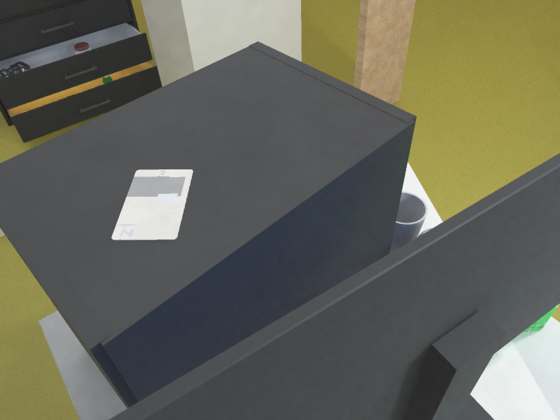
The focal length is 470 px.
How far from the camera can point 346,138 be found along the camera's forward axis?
18.24 inches

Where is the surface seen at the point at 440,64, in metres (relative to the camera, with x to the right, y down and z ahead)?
(0.828, -0.748, 2.434)

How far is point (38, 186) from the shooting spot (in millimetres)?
433

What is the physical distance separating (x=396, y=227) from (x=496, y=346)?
321mm

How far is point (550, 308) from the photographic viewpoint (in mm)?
571

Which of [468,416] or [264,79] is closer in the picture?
[264,79]

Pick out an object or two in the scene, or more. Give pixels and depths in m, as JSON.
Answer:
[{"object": "card", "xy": [154, 205], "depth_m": 0.408}]

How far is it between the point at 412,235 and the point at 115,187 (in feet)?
1.467

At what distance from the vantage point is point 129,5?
2213 millimetres

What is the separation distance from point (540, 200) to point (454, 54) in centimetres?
245.7

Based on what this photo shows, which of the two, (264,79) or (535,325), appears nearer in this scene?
(264,79)

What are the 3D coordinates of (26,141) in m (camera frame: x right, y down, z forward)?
(-1.121, -0.301, 2.086)

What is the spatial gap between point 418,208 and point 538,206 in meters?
0.414

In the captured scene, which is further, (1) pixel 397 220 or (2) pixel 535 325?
(1) pixel 397 220

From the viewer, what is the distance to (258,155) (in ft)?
1.479

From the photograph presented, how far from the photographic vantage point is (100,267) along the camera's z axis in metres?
0.365

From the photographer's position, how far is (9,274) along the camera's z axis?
159.8 centimetres

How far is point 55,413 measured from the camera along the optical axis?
1.262 m
